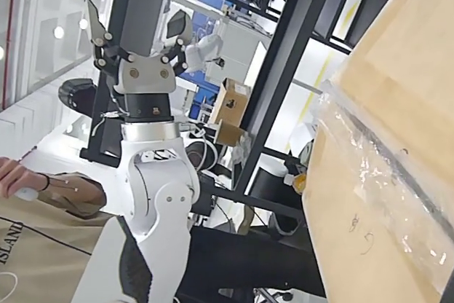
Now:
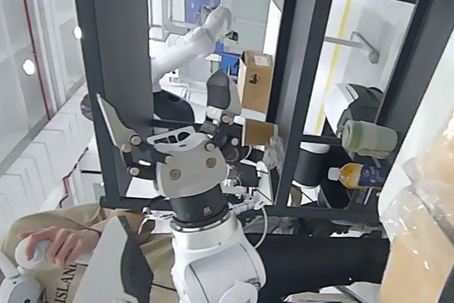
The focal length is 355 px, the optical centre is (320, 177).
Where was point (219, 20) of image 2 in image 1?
[211, 44]
